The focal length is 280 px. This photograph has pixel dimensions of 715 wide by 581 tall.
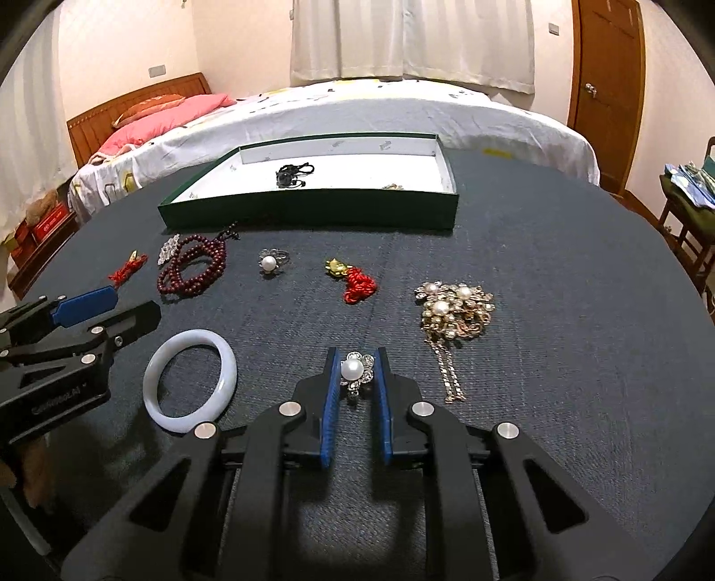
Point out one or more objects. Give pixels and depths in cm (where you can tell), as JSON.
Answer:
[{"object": "pearl flower brooch", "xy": [356, 371], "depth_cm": 12.4}, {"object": "pearl cluster necklace", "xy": [456, 309]}]

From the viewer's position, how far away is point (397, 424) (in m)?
0.074

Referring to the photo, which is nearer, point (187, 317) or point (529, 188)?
point (187, 317)

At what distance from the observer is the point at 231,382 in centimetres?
13.2

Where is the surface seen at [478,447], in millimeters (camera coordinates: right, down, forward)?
(35, 46, 65)

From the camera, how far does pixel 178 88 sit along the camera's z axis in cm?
134.9

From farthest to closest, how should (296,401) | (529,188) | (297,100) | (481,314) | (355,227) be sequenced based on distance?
(297,100)
(529,188)
(355,227)
(481,314)
(296,401)

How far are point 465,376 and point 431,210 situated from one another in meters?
0.139

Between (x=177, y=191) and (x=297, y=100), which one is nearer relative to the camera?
(x=177, y=191)

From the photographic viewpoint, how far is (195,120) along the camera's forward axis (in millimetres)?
1014

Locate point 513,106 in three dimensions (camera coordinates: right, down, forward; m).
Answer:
(1.104, -1.286, 1.394)

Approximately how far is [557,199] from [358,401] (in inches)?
14.16

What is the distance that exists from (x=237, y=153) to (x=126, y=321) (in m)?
0.399

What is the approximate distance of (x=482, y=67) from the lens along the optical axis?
1214 millimetres

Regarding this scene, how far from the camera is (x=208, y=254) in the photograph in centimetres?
22.0

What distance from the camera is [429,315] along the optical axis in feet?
0.511

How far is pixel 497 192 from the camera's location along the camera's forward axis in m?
0.292

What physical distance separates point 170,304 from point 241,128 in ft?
1.878
